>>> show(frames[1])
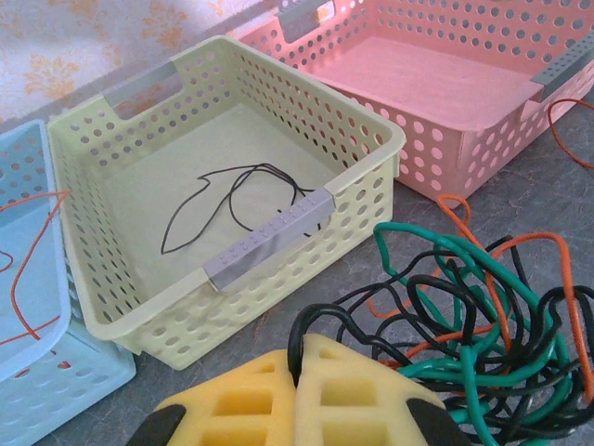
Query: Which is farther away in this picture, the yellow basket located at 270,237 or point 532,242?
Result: Point 532,242.
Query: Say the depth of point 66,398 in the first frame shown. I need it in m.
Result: Approx. 0.218 m.
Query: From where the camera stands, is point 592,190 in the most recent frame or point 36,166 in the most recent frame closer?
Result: Point 592,190 in the most recent frame.
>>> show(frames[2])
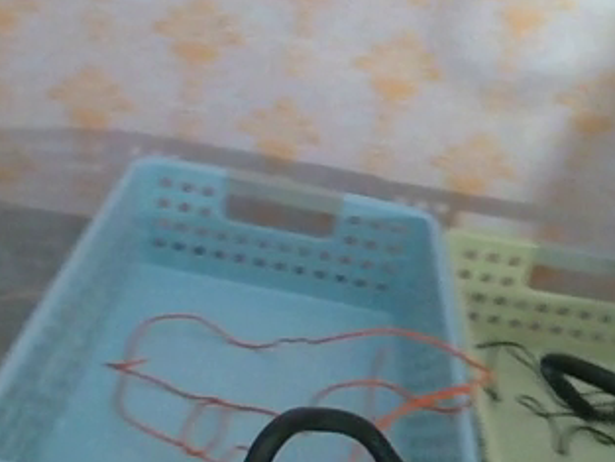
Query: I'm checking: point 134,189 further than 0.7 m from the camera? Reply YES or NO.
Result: NO.
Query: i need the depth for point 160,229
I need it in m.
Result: Approx. 0.542 m.
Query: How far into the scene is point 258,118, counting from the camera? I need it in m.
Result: Approx. 0.566 m.
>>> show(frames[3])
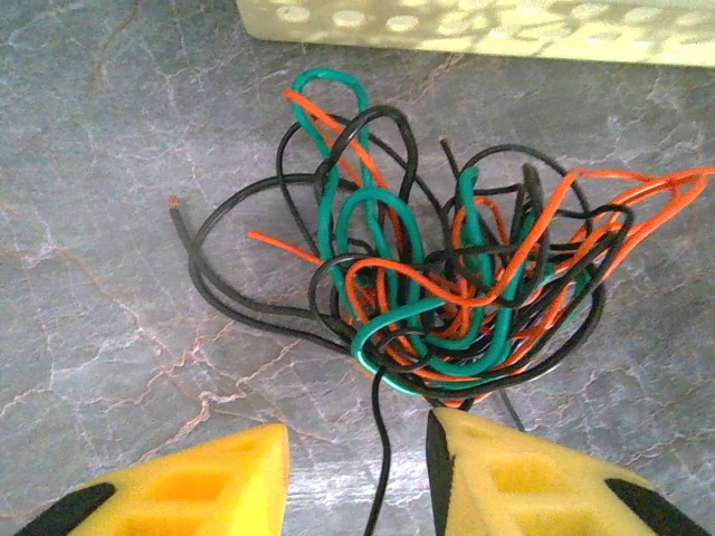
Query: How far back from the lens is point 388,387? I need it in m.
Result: Approx. 0.148 m.
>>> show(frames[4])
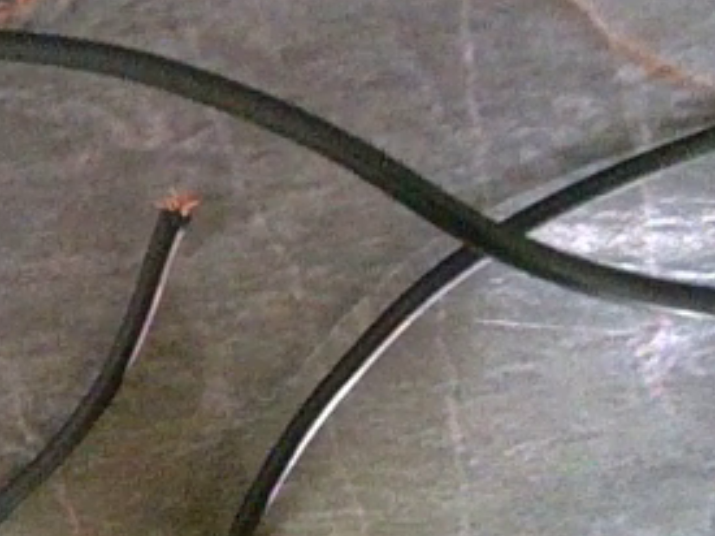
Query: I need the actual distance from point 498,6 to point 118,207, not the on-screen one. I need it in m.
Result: Approx. 0.029 m.
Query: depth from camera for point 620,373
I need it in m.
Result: Approx. 0.085 m.
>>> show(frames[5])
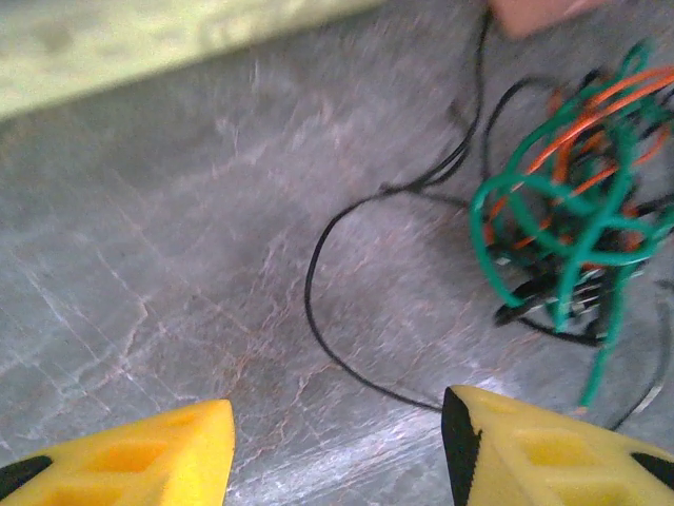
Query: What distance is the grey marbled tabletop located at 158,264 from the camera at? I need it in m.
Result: Approx. 0.134 m.
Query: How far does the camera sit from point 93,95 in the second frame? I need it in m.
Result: Approx. 0.558 m.
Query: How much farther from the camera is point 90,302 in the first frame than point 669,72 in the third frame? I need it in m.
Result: 0.041 m.
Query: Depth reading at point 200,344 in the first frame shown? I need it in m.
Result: Approx. 0.234 m.
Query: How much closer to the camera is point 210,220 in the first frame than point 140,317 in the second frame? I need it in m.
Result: 0.174 m.
